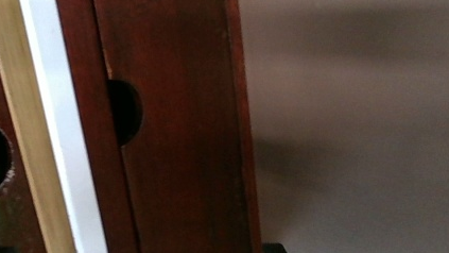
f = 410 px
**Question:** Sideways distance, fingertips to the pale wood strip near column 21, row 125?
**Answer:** Close to 60 mm to the left.

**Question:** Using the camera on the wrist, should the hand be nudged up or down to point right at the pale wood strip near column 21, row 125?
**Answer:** Up.

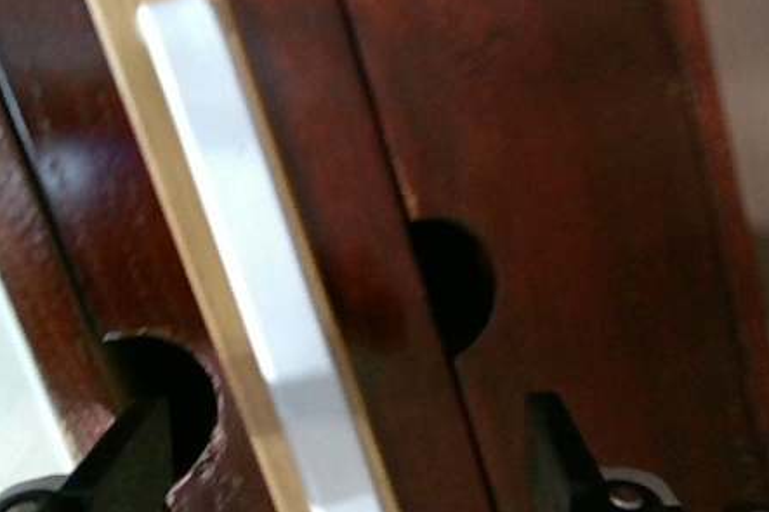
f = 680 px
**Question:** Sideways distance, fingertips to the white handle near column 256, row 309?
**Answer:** Close to 15 mm to the left.

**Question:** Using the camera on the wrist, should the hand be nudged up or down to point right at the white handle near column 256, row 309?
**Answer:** Up.

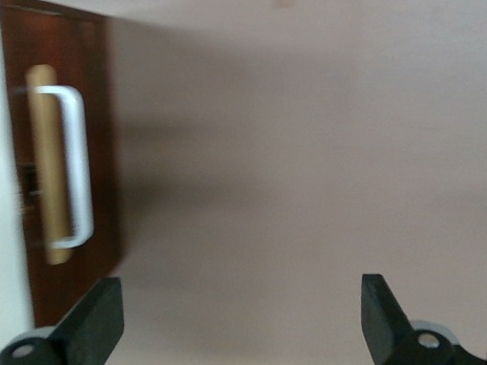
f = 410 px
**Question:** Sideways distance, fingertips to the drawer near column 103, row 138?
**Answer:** Close to 201 mm to the left.

